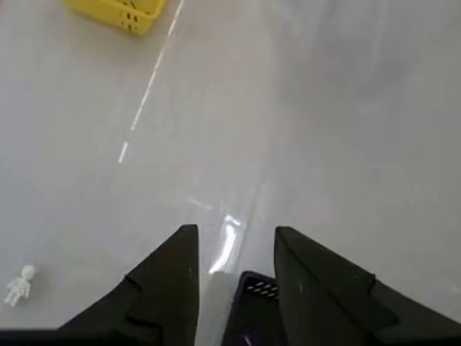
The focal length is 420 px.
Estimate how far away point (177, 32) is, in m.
0.438
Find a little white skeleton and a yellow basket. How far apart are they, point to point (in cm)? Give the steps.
Little white skeleton: pixel (19, 285), depth ≈ 35.1 cm
Yellow basket: pixel (129, 13), depth ≈ 38.3 cm
Difference in the image plane ≈ 25.8 cm
Depth difference = 38.3 - 35.1 = 3.2 cm
Distance = √(difference in the image plane² + depth difference²) = √(25.8² + 3.2²) = 26.0 cm
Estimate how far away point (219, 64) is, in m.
0.438
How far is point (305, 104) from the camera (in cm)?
44.5
